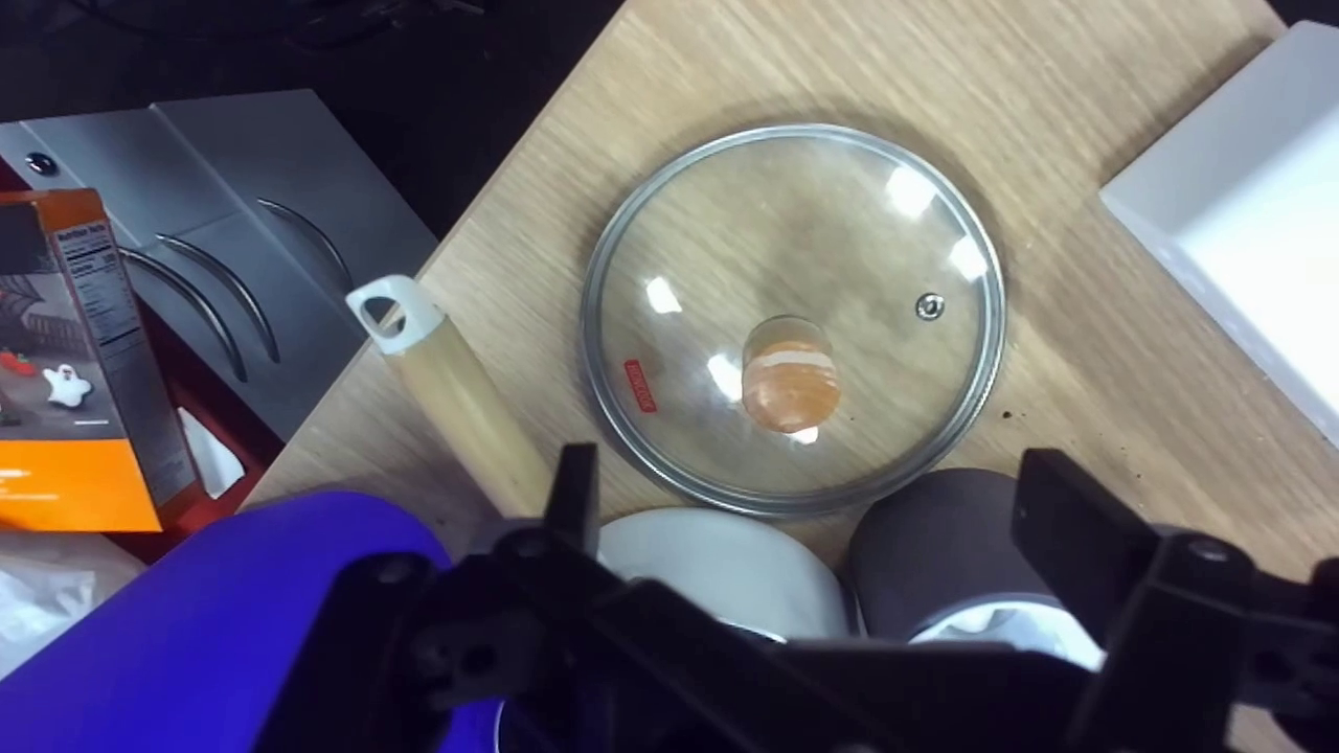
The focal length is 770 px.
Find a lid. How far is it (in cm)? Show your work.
Pixel: (792, 301)
Endpoints: (588, 368), (998, 270)
Span in pixels = sqrt((998 - 588)**2 + (368 - 270)**2) = 422 px
Physical span ~ 17.7 cm
Depth = focal length * physical span / span in pixels = 770 * 17.7 / 422 = 32.3 cm
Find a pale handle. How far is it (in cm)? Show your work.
Pixel: (434, 362)
Endpoints: (427, 415), (486, 374)
Span in pixels = sqrt((486 - 427)**2 + (415 - 374)**2) = 72 px
Physical span ~ 2.4 cm
Depth = focal length * physical span / span in pixels = 770 * 2.4 / 72 = 25.7 cm
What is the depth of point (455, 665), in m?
0.111
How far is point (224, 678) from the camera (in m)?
0.262
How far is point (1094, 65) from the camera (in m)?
0.281
